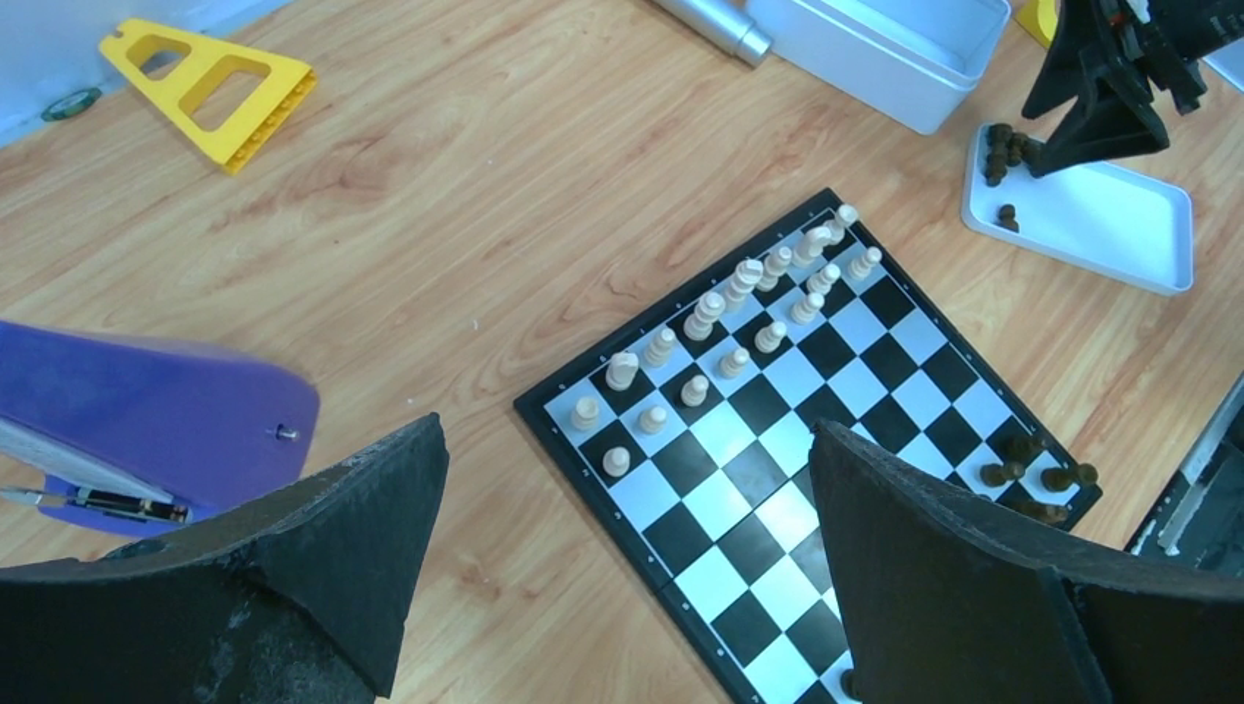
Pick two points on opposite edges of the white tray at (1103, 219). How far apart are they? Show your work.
Physical span ≈ 19.7 cm
Opposite edges: (967, 173), (1191, 247)
Span in the image = √((1191 − 967)² + (247 − 173)²) = 236 px
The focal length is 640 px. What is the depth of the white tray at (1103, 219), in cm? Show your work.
Depth = focal length × physical span / span in the image = 640 × 19.7 / 236 = 53.4 cm
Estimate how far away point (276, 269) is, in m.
0.411
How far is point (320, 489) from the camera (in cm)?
9.8
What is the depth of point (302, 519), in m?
0.085
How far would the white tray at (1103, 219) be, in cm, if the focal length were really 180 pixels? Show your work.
Depth = focal length × physical span / span in the image = 180 × 19.7 / 236 = 15.0 cm
